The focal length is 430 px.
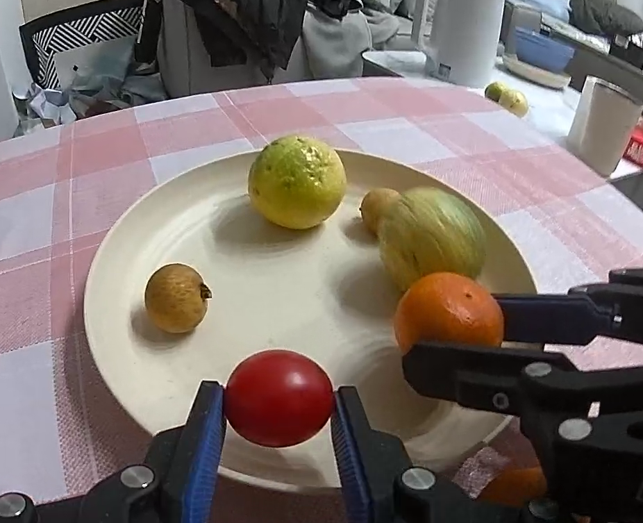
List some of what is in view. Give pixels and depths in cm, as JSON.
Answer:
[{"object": "red tomato", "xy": [278, 398], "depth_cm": 10.7}, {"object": "cream plate", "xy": [275, 296], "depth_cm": 19.2}]

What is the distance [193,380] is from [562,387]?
128 millimetres

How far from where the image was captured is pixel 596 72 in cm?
97.8

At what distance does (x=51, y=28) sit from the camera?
1211 millimetres

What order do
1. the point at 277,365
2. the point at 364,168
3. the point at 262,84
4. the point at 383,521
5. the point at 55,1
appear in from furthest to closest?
1. the point at 55,1
2. the point at 262,84
3. the point at 364,168
4. the point at 277,365
5. the point at 383,521

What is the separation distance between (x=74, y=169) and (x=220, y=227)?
0.150 meters

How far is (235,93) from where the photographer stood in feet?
1.284

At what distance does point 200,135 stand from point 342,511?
0.285 meters

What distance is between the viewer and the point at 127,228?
0.613 feet

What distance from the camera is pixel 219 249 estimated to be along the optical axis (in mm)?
210

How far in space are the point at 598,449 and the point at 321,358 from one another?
0.396 feet

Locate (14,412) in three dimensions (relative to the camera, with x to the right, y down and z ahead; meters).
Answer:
(-0.125, 0.061, 0.134)

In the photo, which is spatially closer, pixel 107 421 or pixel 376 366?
pixel 107 421

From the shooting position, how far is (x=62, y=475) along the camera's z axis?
0.120m

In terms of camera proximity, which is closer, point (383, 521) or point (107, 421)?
point (383, 521)

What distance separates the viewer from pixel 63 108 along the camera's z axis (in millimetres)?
1074

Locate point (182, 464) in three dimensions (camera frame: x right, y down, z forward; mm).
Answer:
(-29, 43, 79)

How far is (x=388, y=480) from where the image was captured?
79 mm
